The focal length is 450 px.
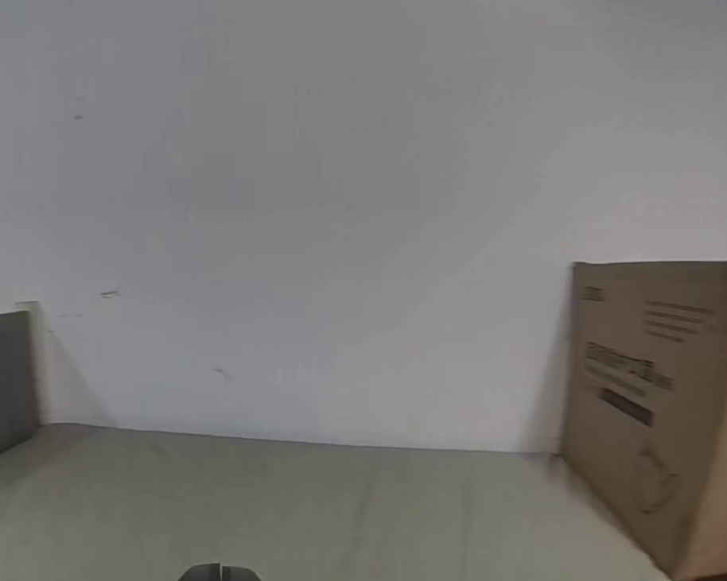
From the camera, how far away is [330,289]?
114.0 cm

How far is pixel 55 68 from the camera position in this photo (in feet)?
3.624

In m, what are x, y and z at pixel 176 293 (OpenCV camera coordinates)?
(-0.491, -0.001, 1.131)

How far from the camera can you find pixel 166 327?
1.131 metres

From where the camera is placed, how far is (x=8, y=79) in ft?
3.604

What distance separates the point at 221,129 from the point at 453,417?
0.955 m

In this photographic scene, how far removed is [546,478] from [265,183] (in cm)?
98.2

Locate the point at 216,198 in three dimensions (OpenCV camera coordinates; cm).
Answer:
(-36.6, -24.8, 112.9)

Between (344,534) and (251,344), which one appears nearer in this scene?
(344,534)

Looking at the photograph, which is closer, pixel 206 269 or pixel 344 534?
pixel 344 534

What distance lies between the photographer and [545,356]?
1.157 meters

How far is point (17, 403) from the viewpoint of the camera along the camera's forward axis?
95.1 cm

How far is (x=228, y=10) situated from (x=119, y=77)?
14.47 inches

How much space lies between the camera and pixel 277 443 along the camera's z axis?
108.4 centimetres

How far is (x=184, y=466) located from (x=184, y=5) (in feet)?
4.159

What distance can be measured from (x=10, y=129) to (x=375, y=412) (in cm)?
142.0

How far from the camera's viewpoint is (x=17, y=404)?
949 mm

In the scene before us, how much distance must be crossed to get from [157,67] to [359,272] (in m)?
0.802

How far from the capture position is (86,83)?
1.109 metres

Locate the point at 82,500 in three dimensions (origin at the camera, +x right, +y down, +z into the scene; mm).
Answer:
(-511, 387, 659)
